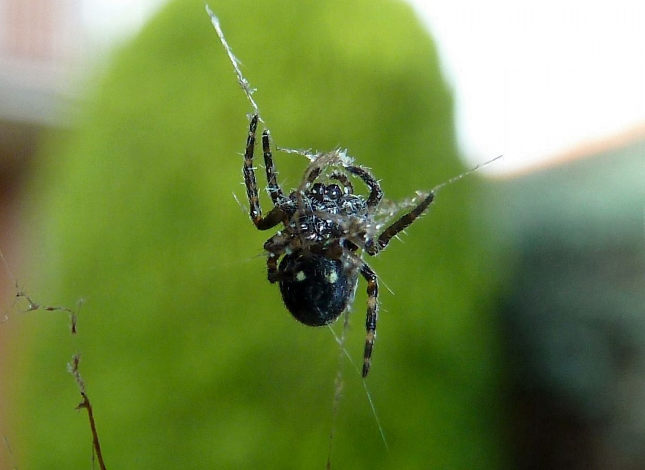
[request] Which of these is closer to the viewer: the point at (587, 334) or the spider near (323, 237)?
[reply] The spider near (323, 237)
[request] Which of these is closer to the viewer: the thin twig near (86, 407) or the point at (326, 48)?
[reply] The thin twig near (86, 407)
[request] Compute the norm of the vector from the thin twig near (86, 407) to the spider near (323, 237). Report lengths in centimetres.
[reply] 1.9 cm
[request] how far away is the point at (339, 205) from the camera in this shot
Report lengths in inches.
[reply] 2.0 in
